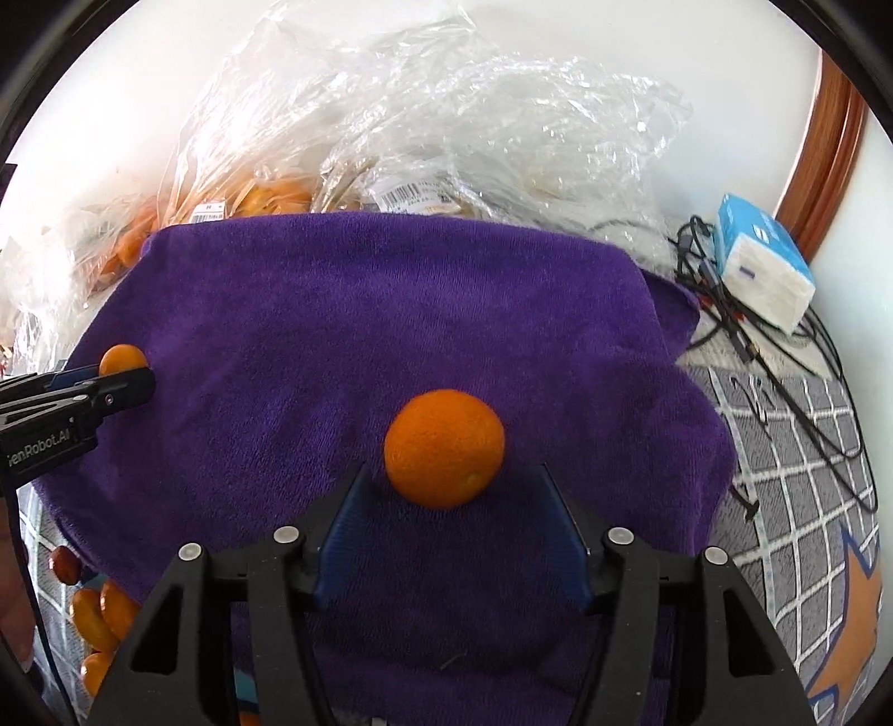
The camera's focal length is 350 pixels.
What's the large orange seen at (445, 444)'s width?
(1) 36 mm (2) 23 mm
(1) 36 mm
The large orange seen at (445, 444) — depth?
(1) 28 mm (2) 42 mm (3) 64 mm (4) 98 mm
(4) 98 mm
